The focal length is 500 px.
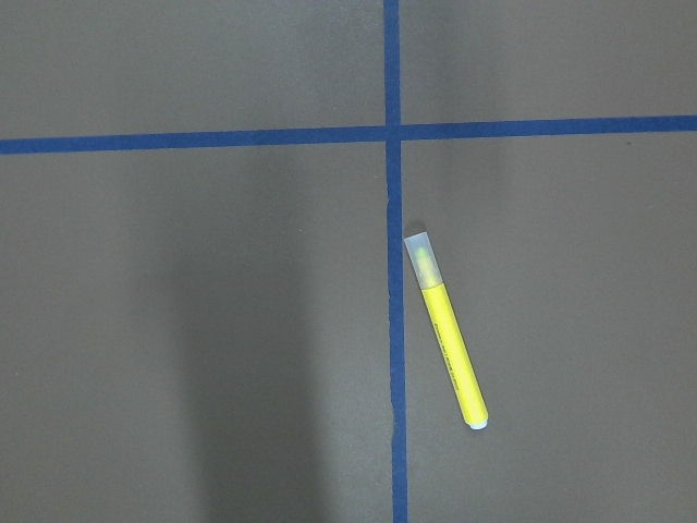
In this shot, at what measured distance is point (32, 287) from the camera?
0.351 meters

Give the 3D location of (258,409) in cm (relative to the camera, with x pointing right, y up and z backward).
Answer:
(-6.3, -10.4, -35.0)

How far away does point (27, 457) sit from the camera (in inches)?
14.13

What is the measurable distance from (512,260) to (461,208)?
4.9 centimetres

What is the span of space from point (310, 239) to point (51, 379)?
8.26 inches

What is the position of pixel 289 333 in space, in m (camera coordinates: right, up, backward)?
(-0.041, -0.051, -0.346)

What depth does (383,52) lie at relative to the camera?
332mm

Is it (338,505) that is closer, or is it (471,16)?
(471,16)

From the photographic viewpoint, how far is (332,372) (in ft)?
1.138

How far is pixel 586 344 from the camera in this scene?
0.339m

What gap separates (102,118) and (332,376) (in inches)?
9.30

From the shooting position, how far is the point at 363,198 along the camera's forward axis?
1.110 feet

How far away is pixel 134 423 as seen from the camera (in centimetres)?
35.5

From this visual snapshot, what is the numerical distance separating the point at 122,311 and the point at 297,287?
0.124 meters

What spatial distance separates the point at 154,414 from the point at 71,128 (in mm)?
206

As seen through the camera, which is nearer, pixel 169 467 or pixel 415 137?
pixel 415 137

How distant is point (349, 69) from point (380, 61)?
21 millimetres

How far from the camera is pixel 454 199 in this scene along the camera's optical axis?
1.102ft

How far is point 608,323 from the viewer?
338 millimetres

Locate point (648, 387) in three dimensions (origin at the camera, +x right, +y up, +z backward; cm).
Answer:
(20.3, -8.6, -33.9)
